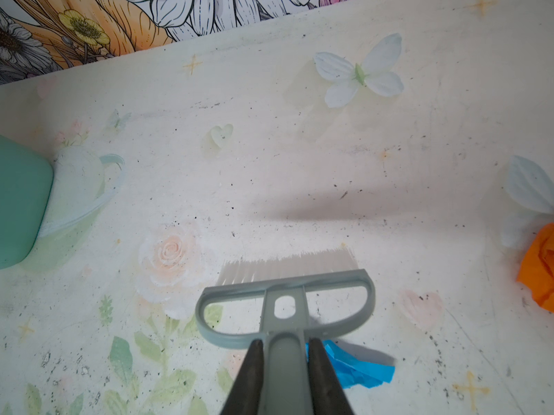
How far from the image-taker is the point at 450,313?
0.640 ft

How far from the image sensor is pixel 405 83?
265 mm

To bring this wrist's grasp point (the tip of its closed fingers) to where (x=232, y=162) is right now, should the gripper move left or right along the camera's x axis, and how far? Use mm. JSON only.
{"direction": "left", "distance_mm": 59}

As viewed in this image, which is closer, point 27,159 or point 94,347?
point 94,347

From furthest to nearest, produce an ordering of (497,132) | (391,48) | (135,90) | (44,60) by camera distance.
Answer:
(44,60)
(135,90)
(391,48)
(497,132)

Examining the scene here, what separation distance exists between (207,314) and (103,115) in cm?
35.9

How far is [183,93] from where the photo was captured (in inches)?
14.35

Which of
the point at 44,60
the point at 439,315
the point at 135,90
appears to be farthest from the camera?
the point at 44,60

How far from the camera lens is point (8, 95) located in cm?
50.8

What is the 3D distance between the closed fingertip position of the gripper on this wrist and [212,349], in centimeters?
19.4

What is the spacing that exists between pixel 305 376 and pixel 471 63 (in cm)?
33.0

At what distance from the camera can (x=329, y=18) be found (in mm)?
321

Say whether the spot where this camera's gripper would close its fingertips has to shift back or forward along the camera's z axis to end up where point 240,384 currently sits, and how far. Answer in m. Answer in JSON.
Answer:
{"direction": "back", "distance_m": 0.027}

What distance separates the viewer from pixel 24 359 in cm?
32.0

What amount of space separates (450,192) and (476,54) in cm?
15.0

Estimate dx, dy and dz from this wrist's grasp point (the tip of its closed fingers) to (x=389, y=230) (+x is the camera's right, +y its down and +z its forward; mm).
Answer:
(110, -33, 136)

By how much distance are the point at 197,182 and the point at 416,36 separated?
0.313 meters

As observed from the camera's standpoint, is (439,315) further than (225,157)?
No

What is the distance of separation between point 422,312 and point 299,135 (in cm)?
21.7

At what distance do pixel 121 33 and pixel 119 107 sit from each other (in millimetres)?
122

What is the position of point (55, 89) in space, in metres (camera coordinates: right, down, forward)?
(-0.413, -0.206, 0.465)

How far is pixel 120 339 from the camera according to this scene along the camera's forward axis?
28.5 centimetres

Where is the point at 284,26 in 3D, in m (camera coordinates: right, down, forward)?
(0.012, -0.238, 0.341)

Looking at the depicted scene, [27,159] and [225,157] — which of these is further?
[27,159]

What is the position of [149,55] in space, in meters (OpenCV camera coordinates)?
(-0.213, -0.237, 0.412)

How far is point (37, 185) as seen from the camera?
37.5cm

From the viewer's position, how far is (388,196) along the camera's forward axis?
0.778ft
